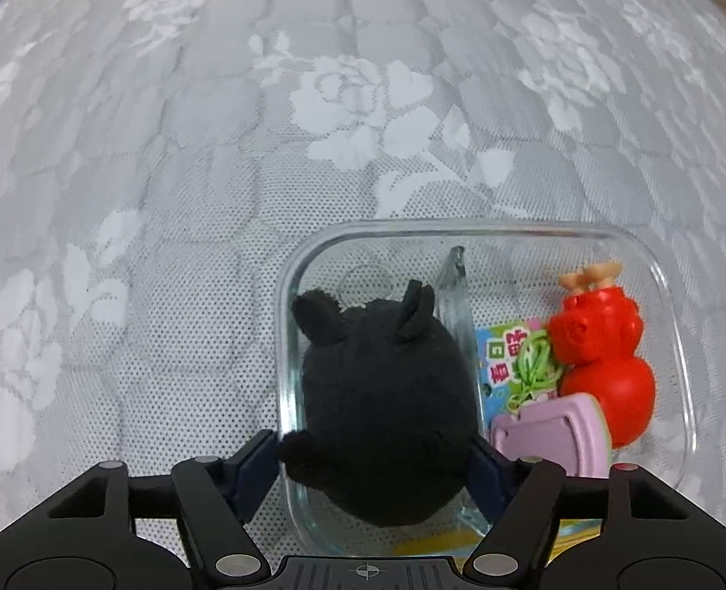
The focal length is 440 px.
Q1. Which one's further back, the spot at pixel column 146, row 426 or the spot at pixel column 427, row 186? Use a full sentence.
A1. Checking the spot at pixel column 146, row 426 against the spot at pixel column 427, row 186, the farther from the camera turns out to be the spot at pixel column 427, row 186.

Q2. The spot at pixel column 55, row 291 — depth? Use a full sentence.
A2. The spot at pixel column 55, row 291 appears at a camera distance of 0.217 m.

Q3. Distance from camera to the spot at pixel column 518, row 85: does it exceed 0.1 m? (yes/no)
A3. yes

